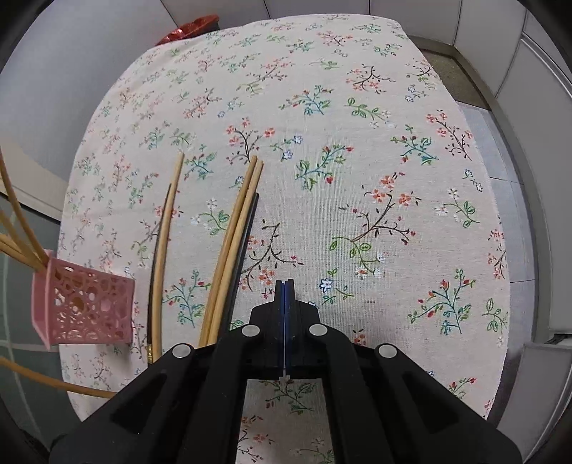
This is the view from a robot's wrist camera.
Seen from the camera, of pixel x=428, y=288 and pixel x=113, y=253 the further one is pixel x=113, y=253.
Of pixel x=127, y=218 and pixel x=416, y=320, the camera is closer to pixel x=416, y=320.
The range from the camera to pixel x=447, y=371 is 10.0 cm.
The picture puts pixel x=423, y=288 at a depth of 12.4 cm.
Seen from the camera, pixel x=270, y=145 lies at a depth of 18.5 cm.
